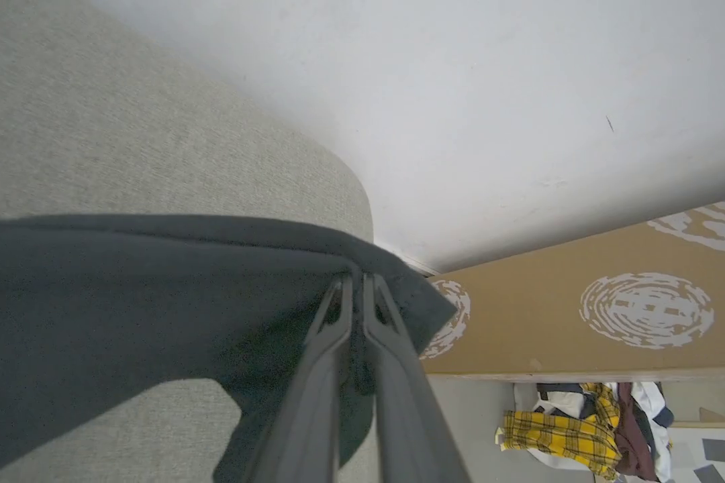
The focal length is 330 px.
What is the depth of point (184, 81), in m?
0.288
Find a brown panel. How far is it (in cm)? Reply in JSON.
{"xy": [534, 323], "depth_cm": 63.1}
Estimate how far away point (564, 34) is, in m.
0.329
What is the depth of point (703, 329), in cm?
43.0
